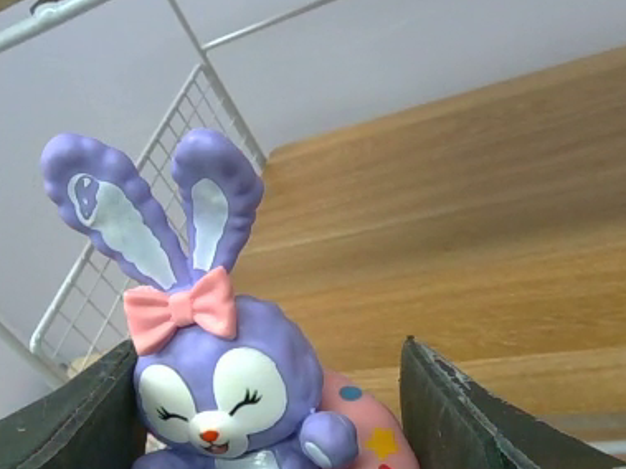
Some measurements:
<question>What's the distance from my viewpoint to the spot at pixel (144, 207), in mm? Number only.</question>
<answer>115</answer>
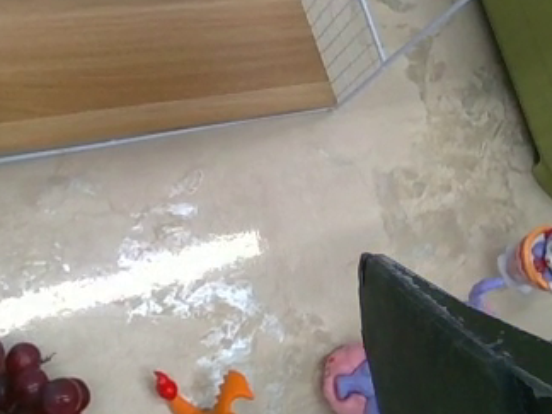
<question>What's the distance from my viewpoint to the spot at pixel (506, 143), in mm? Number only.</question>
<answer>621</answer>
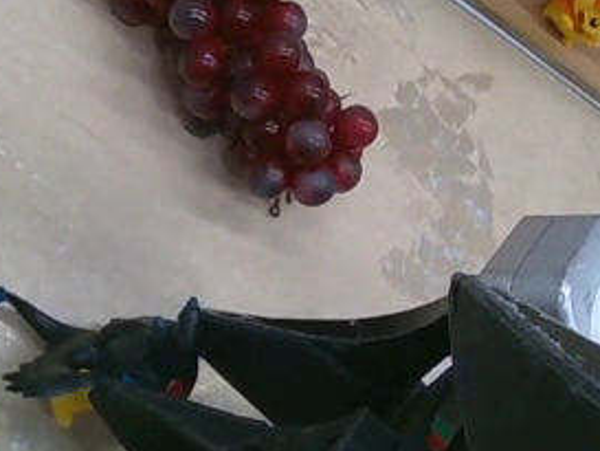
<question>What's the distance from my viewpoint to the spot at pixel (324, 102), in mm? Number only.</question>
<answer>368</answer>
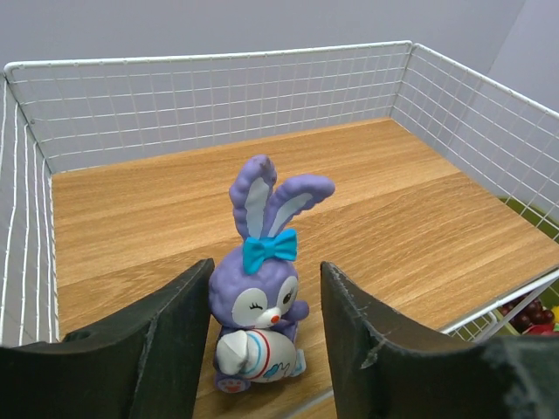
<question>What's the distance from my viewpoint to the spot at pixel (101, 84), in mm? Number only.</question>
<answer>207</answer>
